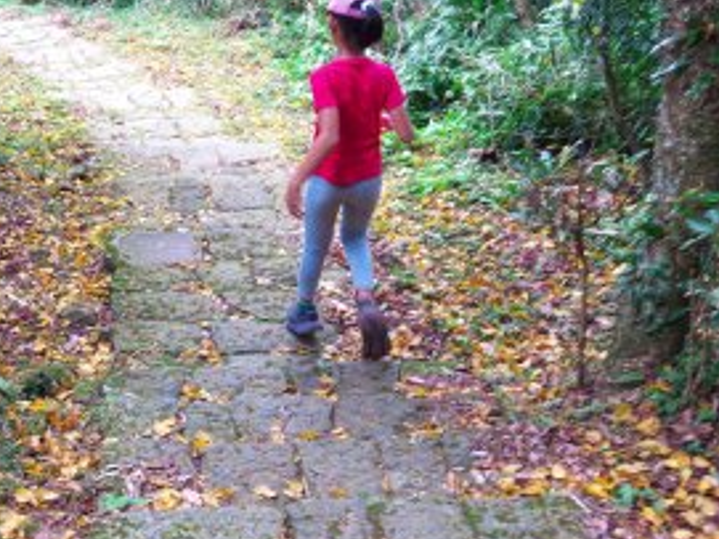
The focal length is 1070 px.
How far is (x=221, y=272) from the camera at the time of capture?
5.44m

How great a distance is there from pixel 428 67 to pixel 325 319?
12.3ft

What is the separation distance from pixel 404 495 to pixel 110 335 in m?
1.70

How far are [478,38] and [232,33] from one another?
13.2 ft

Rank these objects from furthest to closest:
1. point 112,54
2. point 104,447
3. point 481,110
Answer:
point 112,54, point 481,110, point 104,447

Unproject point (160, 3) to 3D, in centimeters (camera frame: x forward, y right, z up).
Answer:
(1254, -238, 319)

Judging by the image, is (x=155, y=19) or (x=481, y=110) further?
(x=155, y=19)

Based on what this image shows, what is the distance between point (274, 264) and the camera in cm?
558

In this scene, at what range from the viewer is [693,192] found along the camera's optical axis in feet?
12.8

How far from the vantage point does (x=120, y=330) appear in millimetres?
4698

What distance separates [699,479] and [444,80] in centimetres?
496

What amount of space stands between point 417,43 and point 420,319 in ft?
13.3

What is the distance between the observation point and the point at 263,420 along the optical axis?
4.06m

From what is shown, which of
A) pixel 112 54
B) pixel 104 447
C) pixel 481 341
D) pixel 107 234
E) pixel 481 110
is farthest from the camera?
pixel 112 54

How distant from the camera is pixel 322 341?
4758 millimetres

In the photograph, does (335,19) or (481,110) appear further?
(481,110)

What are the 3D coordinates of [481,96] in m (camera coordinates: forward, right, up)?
(7.41, 0.81, 1.18)

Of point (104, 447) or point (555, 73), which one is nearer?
point (104, 447)

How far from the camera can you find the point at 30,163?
708cm

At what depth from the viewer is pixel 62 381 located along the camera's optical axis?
419 centimetres

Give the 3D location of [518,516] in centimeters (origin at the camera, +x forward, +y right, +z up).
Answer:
(353, 49, -77)

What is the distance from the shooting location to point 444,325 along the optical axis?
4958 mm

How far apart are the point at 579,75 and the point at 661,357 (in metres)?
2.88
